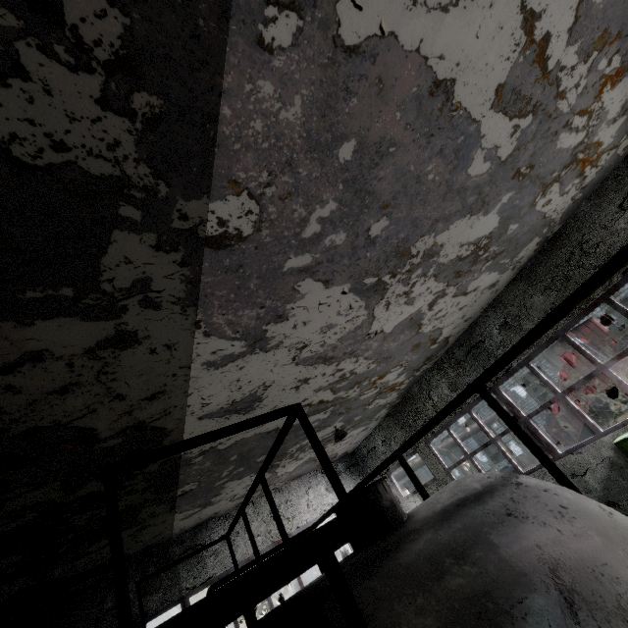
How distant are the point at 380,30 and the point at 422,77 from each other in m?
0.75

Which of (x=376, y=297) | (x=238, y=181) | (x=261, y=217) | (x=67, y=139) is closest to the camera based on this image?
(x=67, y=139)

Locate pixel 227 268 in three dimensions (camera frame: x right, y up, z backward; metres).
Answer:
(-1.08, 0.57, -3.89)

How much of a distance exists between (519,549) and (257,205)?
13.0 ft

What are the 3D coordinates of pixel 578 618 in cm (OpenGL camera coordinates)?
(173, -200, -206)

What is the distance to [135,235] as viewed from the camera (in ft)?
10.0

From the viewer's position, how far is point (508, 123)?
444 centimetres

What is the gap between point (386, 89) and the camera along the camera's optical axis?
127 inches

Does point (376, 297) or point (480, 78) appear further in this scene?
point (376, 297)

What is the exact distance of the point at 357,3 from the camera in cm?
257

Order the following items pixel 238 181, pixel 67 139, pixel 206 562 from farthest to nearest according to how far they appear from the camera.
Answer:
pixel 206 562 > pixel 238 181 > pixel 67 139

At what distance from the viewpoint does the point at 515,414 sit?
9688mm

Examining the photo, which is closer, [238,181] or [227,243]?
[238,181]

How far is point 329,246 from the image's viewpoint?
449cm

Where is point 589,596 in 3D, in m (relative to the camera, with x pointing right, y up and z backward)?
(1.92, -1.97, -2.19)

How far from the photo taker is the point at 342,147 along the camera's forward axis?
3.46 m

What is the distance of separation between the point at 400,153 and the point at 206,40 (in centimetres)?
246

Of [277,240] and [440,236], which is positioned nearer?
[277,240]

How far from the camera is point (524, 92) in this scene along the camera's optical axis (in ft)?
13.7

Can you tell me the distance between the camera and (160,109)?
8.05ft

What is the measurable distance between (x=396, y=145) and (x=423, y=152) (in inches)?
20.0

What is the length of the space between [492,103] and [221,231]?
3.80 m

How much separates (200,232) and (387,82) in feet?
8.02
